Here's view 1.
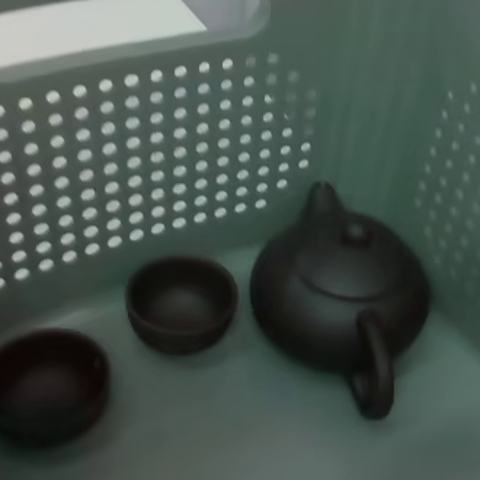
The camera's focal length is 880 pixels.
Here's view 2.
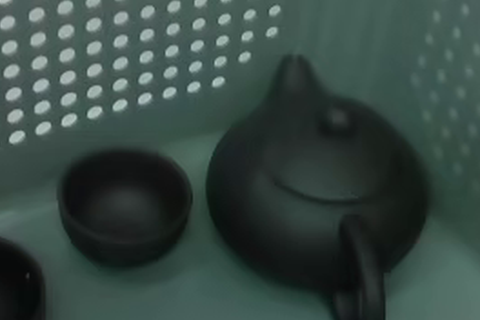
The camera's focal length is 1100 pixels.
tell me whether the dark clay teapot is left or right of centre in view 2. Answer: Right
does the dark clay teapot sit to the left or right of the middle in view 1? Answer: Right
